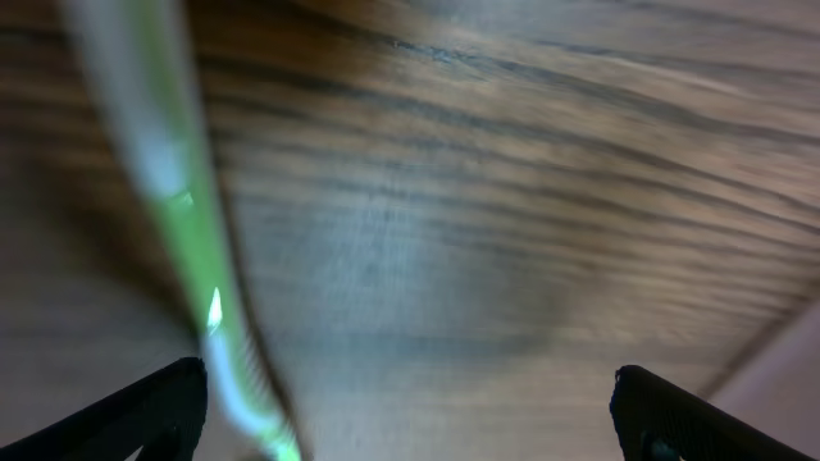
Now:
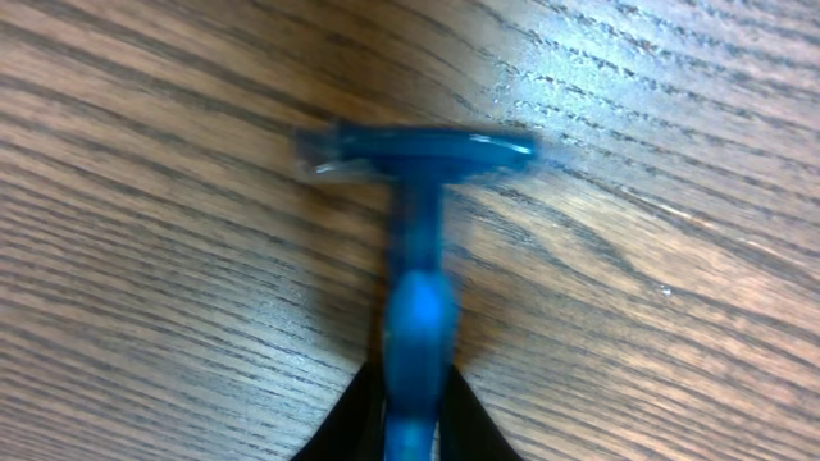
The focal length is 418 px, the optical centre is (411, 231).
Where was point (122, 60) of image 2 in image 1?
out of view
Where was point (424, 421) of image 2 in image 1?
moved
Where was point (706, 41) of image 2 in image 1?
out of view
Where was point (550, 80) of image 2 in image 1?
out of view
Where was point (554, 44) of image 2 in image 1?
out of view
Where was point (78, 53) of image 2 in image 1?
out of view
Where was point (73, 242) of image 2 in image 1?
out of view
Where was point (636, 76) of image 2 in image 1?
out of view
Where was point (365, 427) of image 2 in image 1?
on the gripper
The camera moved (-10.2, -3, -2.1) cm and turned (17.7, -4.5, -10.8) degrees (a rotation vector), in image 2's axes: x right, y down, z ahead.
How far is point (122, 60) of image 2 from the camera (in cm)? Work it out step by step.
Same point in image 1: out of view, so can't triangulate
Estimated depth ~ 7.7 cm
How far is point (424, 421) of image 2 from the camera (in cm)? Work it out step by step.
Same point in image 1: it moved, so can't triangulate
Estimated depth ~ 8.8 cm
